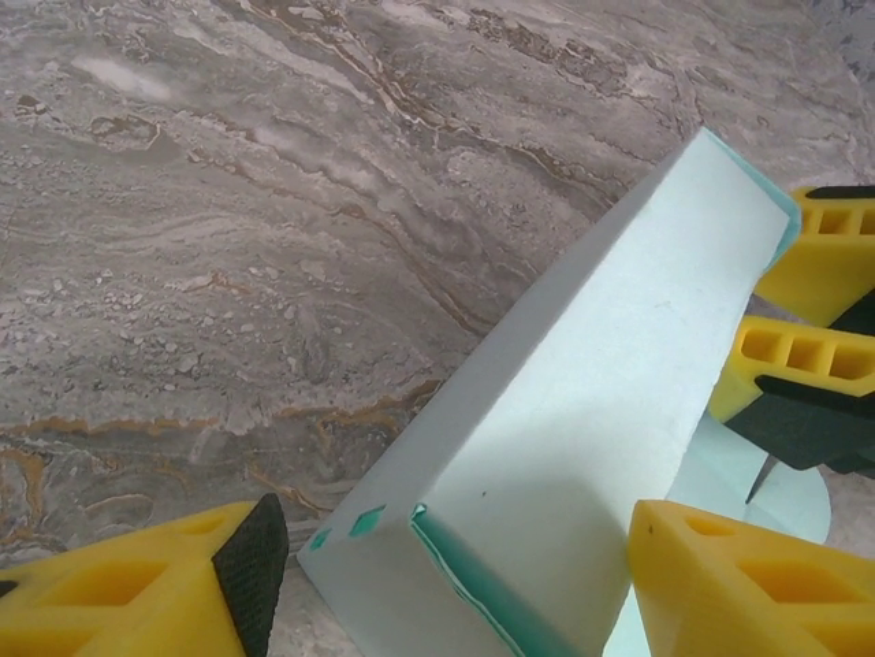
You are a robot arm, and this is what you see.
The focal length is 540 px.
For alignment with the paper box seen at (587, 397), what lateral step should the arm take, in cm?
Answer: right by 2.6
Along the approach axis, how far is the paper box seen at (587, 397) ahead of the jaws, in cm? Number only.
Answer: 1.9
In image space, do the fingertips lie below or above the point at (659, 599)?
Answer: above
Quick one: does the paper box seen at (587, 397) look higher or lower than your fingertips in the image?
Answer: higher
